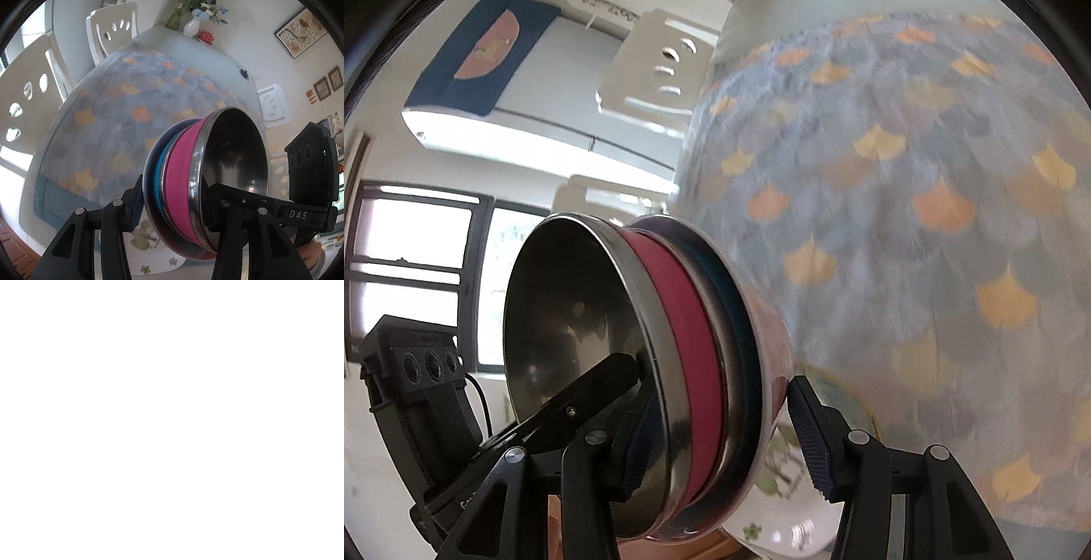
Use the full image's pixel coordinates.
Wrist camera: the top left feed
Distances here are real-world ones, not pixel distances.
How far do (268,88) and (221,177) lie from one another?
934mm

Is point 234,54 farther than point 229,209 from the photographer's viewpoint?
Yes

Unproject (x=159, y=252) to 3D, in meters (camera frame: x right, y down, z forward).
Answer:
(-0.021, 0.219, 0.198)

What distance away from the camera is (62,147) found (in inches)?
8.37

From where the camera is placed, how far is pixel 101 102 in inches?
11.05

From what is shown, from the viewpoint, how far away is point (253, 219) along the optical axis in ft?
0.202

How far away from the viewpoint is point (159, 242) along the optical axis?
20.6 cm

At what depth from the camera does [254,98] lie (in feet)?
2.086

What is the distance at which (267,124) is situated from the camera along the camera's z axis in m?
0.623

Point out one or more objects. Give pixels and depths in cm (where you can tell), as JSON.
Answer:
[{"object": "small red dish", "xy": [207, 36], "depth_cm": 60.0}, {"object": "patterned cloth", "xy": [120, 120], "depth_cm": 28.5}, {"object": "white vase", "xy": [192, 27]}]

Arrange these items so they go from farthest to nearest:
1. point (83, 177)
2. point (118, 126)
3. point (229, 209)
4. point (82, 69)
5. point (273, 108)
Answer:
point (273, 108)
point (82, 69)
point (118, 126)
point (83, 177)
point (229, 209)

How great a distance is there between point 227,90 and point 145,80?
1.213ft

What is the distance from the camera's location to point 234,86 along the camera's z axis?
57.4cm

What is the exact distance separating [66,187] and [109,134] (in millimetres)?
147

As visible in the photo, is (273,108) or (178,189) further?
(273,108)

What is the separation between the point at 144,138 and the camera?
292mm

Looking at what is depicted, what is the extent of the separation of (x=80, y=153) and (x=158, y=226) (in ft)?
0.749

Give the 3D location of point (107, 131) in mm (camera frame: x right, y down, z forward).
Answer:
(-139, -27, 265)
